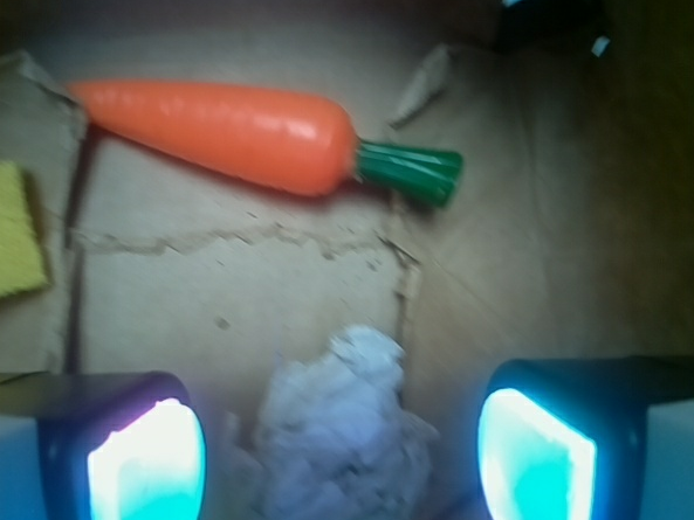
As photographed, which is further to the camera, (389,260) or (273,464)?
(389,260)

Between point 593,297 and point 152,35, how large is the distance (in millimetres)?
168

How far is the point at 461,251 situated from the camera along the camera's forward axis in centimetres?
13.3

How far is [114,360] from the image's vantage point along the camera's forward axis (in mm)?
107

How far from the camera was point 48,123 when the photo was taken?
0.11 m

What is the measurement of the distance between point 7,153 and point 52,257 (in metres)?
0.04

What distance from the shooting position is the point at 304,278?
124mm

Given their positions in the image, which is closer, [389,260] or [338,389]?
[338,389]

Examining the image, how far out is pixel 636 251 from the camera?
0.12 m

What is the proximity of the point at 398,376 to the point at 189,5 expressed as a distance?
0.424 ft

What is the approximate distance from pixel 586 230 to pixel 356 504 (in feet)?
0.36

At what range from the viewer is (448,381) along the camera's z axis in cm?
12.7

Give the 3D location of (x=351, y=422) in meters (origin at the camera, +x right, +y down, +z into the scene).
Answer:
(0.001, 0.038, 0.089)

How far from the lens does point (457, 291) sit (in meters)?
0.13

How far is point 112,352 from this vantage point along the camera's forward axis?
10.7 cm

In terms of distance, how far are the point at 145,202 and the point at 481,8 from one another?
12.9 centimetres

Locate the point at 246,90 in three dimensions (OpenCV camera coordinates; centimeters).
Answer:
(-2.9, -4.8, 10.8)

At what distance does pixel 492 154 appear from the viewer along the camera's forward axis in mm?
134

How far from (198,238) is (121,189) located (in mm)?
29

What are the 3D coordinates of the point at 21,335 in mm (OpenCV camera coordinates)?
(-94, 22, 101)
